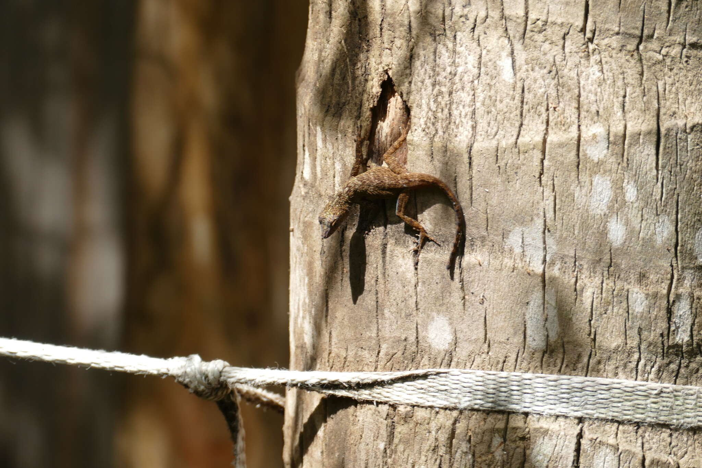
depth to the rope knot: 50.3 cm
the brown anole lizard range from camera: 45.9 cm
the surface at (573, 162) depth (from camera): 42.1 cm
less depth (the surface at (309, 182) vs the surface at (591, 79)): the surface at (591, 79)
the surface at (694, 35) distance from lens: 42.2 cm
